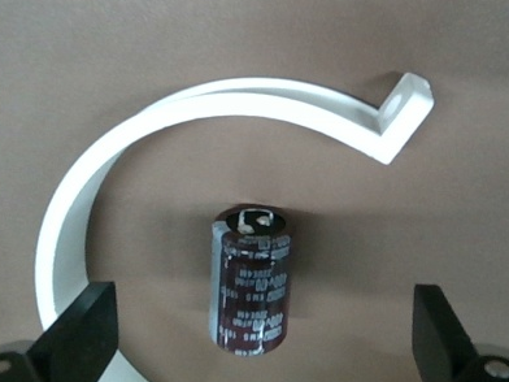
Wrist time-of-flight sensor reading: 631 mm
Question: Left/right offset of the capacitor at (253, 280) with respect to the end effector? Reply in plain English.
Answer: Around 0.4 centimeters to the left.

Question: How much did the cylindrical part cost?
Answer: The photo can't tell me what it cost.

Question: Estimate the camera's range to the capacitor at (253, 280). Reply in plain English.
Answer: Roughly 17.0 centimeters.

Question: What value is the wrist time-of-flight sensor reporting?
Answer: The wrist time-of-flight sensor reports 631 mm.

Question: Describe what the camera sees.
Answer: A dark cylindrical capacitor with pale printing is on a plain brownish surface, partly surrounded by a curved white piece with a bent end. Two black gripper fingers show at the lower left and lower right edges.

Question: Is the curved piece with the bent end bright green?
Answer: No, the curved piece is white.

